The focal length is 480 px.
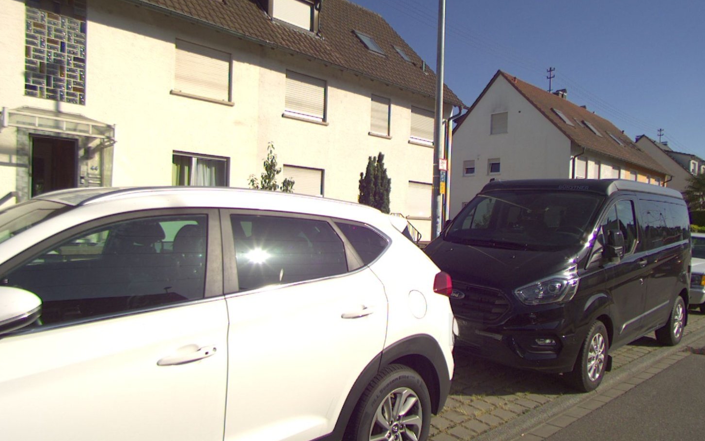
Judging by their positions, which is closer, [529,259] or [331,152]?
[529,259]

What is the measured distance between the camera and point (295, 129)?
1416cm

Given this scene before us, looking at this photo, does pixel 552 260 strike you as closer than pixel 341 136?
Yes

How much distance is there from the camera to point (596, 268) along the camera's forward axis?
4.65 meters

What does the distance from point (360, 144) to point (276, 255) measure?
1377 cm

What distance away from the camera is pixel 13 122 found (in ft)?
30.0

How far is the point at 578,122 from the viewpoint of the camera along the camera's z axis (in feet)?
99.8

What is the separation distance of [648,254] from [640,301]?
0.50 metres

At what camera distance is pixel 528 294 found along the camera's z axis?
450 centimetres

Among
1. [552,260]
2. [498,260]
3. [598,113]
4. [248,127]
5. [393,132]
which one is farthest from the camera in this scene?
[598,113]

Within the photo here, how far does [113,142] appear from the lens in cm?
1067

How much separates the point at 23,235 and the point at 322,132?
1348cm

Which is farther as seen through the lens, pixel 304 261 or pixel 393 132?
pixel 393 132

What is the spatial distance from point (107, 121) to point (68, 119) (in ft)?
4.51

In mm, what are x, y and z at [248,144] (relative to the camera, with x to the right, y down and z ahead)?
(-2858, -1996, 13055)

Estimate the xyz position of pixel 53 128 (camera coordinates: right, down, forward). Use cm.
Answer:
(-576, -171, 902)

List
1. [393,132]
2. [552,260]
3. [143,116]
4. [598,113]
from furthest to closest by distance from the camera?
[598,113]
[393,132]
[143,116]
[552,260]

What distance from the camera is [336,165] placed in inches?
602

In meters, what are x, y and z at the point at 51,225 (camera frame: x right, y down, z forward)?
(-1.12, 0.02, 1.74)

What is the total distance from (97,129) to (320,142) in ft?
21.0

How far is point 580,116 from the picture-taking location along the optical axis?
32.7 meters

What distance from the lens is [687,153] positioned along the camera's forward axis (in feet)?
162

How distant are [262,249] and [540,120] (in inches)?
1154
